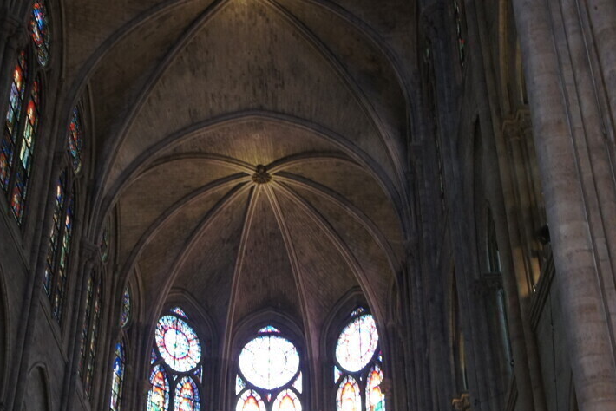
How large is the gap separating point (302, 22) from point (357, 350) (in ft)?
33.9

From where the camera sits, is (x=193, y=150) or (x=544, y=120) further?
(x=193, y=150)

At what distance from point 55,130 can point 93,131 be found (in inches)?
132

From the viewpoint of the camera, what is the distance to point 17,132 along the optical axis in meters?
20.2

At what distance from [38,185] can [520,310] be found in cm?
1172

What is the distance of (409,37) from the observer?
23737 mm

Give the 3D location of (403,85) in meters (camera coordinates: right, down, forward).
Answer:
(1.94, -2.46, 23.40)

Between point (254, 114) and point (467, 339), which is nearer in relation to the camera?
point (467, 339)

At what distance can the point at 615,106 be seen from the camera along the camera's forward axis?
26.0 ft

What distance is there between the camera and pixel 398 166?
25495mm

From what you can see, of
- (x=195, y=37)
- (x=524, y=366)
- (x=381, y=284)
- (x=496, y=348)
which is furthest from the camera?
(x=381, y=284)

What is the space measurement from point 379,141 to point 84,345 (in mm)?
8035

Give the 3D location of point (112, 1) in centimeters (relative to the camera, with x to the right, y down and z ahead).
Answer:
(-412, -430, 2375)

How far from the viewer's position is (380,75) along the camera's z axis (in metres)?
25.3

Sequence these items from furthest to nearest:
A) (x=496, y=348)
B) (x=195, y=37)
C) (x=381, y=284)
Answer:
(x=381, y=284), (x=195, y=37), (x=496, y=348)

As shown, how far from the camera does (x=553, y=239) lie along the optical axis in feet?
26.0

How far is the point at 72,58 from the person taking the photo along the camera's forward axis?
2350cm

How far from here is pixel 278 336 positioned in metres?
32.5

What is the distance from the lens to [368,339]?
3118cm

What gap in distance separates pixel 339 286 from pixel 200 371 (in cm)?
451

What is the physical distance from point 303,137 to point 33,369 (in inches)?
398

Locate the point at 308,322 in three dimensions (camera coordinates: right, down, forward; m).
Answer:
(0.01, 3.27, 32.01)

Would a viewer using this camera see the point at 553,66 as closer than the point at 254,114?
Yes
